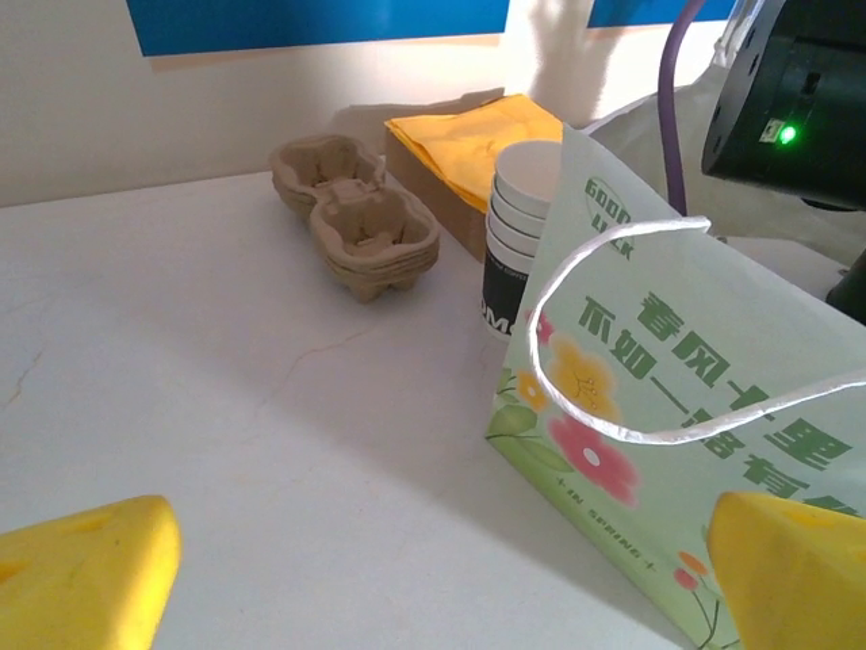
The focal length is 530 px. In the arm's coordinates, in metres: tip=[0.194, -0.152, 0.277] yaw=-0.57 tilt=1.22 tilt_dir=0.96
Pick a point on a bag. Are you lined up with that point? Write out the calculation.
Bag: pixel (677, 408)
Spot straight below the gripper: below the image
Error right in the image ~ 0.117 m
Error up in the image ~ 0.099 m
Image right, in the arm's axes = (cos(yaw), sin(yaw)) = (cos(-0.57), sin(-0.57)) = (0.842, -0.540)
Image up, in the arm's axes = (-sin(yaw), cos(yaw)) = (0.540, 0.842)
Move = error right * image right + error up * image up = 0.117 * (0.842, -0.540) + 0.099 * (0.540, 0.842) = (0.152, 0.020) m
New position = tip + move = (0.194, -0.152) + (0.152, 0.020) = (0.346, -0.132) m
Length of the move = sqrt(0.152**2 + 0.020**2) = 0.153 m
Lined up (within 0.02 m)? 0.153 >= 0.02, so no
